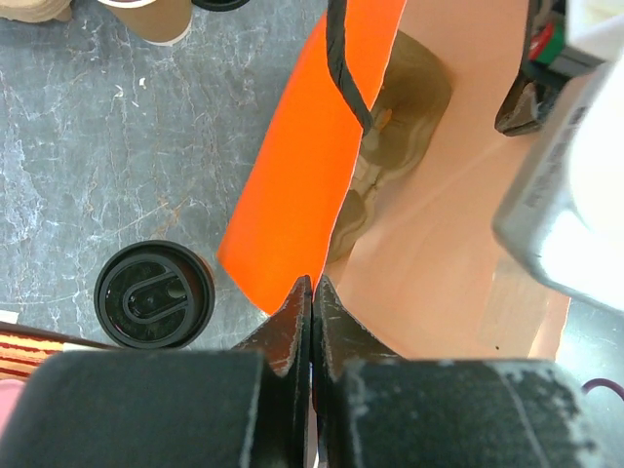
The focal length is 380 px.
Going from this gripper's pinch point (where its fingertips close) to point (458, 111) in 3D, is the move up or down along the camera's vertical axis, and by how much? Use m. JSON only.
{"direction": "up", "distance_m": 0.110}

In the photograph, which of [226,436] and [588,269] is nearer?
[226,436]

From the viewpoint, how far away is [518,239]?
71mm

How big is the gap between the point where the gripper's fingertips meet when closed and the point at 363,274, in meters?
0.190

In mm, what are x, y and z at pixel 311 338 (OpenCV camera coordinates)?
(-1, 25, 93)

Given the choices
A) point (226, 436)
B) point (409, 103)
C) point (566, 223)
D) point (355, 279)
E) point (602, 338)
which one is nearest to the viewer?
point (226, 436)

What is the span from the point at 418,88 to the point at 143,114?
26.4cm

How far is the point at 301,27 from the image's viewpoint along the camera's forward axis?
39.0 cm

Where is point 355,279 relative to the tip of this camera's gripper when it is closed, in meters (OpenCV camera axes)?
(0.035, 0.020, 0.191)

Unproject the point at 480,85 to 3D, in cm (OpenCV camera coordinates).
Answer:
(11.2, -10.4, 26.1)

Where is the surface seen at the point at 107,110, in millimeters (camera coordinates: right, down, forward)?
(-207, -123, 374)

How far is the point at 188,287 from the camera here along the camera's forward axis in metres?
0.277

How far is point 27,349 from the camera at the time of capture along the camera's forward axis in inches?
14.18

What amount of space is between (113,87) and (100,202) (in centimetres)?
11.5

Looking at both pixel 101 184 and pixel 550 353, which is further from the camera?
pixel 101 184

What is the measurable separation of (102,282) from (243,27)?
279 millimetres

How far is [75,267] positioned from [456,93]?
1.246ft

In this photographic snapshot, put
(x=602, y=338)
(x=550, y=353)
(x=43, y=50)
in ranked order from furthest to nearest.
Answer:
(x=602, y=338) → (x=43, y=50) → (x=550, y=353)

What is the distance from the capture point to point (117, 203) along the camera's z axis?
0.376m

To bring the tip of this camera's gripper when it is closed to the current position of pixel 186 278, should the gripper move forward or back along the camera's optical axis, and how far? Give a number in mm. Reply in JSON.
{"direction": "forward", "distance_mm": 129}

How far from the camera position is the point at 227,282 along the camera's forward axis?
1.274 ft

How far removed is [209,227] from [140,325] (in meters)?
0.130

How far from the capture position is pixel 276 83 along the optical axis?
0.389m

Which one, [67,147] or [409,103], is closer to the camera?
[409,103]

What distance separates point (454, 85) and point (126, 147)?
1.009 feet

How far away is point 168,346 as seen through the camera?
28.5 cm

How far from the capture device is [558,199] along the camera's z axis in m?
0.062
